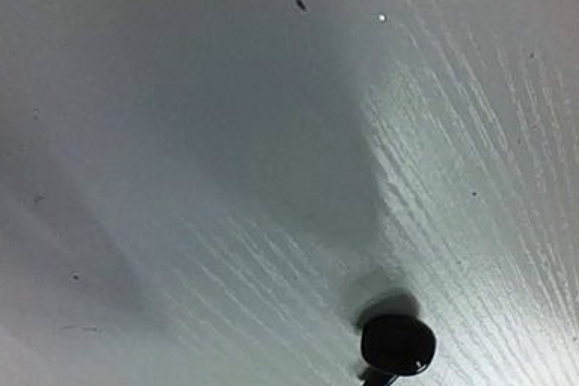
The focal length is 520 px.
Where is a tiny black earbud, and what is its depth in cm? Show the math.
Location: (398, 344)
Edge pixels: (362, 356), (433, 356)
Size in pixels = 433 - 362 = 71 px
Actual size ≈ 1.8 cm
Distance from the camera = focal length · actual size / size in pixels = 520 · 1.8 / 71 = 13.2 cm
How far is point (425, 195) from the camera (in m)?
0.11
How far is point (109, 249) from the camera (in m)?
0.10
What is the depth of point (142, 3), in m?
0.08
